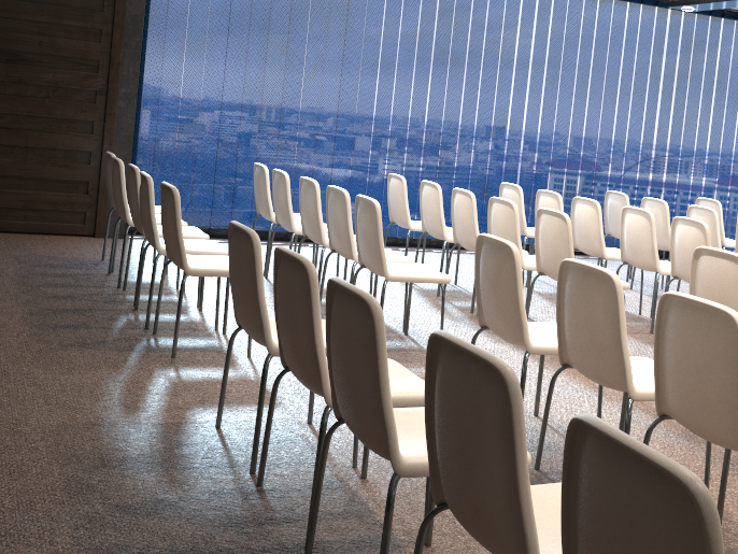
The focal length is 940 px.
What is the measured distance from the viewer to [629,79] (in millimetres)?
10990

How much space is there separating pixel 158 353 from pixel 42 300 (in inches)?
53.5

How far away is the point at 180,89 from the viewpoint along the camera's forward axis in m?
9.06

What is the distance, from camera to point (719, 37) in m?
11.4

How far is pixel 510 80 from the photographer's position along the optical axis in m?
10.4

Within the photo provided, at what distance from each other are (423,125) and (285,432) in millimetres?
6512

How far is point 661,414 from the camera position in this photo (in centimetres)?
330

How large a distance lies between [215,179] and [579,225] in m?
3.67

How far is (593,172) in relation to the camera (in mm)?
11044

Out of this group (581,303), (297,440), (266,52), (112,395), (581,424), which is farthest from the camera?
(266,52)

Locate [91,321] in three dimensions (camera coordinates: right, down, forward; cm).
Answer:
(-164, 25, 565)

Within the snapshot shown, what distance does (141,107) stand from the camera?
8913 mm

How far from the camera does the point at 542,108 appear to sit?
34.7ft

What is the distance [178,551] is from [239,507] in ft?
1.25

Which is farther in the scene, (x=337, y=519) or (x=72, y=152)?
(x=72, y=152)

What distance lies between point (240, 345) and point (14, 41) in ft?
14.5

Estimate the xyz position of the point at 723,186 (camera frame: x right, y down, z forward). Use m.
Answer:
(4.45, -1.14, 11.79)

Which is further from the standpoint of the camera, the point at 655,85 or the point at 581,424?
the point at 655,85

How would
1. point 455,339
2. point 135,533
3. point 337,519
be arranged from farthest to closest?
point 337,519
point 135,533
point 455,339

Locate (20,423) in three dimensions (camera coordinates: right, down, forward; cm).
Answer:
(-139, 58, 388)

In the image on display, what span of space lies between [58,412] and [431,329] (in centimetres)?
290

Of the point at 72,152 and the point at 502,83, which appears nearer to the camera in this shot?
the point at 72,152

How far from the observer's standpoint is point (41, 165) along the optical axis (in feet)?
27.9
